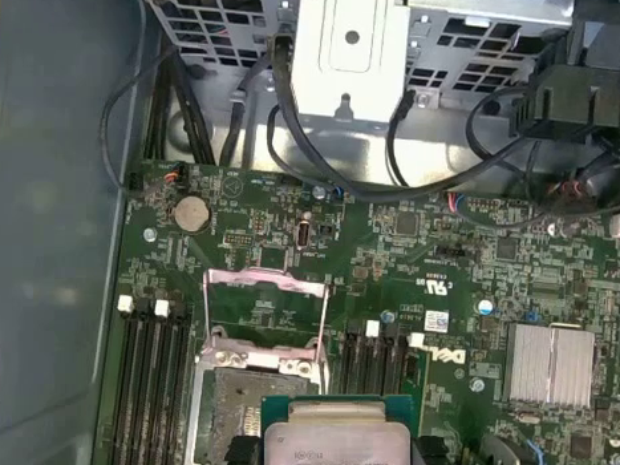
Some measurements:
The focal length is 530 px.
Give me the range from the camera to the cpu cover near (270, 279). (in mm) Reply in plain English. From where the picture was taken, the cpu cover near (270, 279) is about 296 mm away.
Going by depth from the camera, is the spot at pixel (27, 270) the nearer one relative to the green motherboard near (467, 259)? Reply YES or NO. YES
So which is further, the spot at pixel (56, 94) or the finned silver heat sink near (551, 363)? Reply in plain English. Of the spot at pixel (56, 94) and the finned silver heat sink near (551, 363), the one with the larger depth is the finned silver heat sink near (551, 363).
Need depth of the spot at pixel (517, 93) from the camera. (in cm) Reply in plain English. Looking through the camera, the spot at pixel (517, 93) is about 29.8 cm away.
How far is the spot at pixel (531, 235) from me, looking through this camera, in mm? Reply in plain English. The spot at pixel (531, 235) is at a depth of 302 mm.
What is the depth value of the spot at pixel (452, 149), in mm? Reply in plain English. Along the camera's viewing axis, the spot at pixel (452, 149) is 321 mm out.
